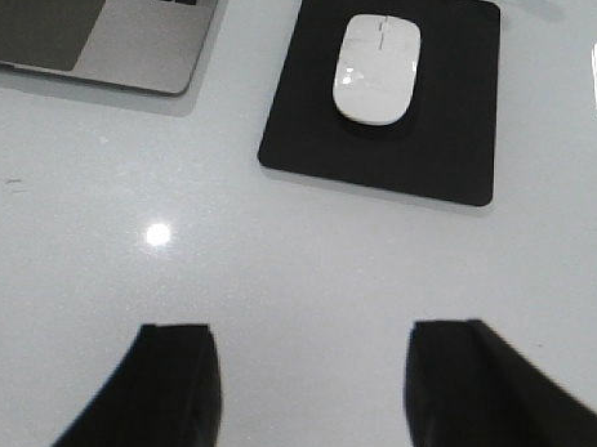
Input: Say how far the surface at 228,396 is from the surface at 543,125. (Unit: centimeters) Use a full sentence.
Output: Measured point to point, the surface at 228,396 and the surface at 543,125 are 29.7 cm apart.
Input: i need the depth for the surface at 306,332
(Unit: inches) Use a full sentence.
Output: From the viewpoint of this photo, the surface at 306,332 is 14.9 in away.
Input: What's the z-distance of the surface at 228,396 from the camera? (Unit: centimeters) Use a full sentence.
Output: The surface at 228,396 has a depth from the camera of 35.7 cm.
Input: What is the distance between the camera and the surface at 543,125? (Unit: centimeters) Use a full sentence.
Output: Relative to the camera, the surface at 543,125 sits at a depth of 46.7 cm.
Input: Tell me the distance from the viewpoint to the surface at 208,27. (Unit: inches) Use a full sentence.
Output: In this image, the depth of the surface at 208,27 is roughly 19.3 in.
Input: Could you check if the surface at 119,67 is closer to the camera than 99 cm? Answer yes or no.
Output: Yes.
